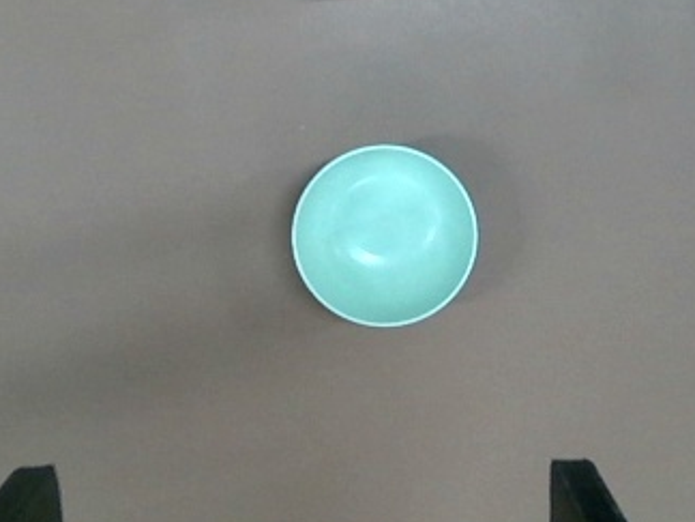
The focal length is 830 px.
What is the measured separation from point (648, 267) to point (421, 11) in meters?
0.265

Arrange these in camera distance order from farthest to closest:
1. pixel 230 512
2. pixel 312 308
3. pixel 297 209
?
pixel 230 512 > pixel 312 308 > pixel 297 209

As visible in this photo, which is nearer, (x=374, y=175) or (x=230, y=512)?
(x=374, y=175)

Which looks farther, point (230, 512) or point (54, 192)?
point (230, 512)

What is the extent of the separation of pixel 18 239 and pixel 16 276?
3.0 cm

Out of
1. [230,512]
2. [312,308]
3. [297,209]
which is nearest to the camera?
[297,209]

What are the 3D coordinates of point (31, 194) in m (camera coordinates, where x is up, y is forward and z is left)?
(0.053, 0.648, 0.246)

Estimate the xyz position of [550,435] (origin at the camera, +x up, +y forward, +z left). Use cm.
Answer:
(-13.9, 68.3, -16.4)

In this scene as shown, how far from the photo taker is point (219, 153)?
2.089 feet

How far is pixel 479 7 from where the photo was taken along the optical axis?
60.3 centimetres

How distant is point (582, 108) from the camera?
0.619 meters

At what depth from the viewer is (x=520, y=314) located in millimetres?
660

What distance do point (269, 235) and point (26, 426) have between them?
0.841 ft

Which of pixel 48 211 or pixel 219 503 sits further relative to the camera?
pixel 219 503

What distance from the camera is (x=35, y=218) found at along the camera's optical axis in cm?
65.2

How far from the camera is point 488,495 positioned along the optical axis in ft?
2.287

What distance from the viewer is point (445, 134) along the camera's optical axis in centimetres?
62.8

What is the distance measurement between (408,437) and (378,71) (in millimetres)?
293

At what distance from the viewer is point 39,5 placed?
61.2 centimetres

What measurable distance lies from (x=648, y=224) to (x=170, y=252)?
373mm

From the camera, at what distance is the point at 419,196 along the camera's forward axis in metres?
0.628

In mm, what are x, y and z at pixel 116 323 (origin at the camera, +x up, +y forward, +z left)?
(-48, 672, 183)

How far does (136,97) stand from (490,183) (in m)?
0.279
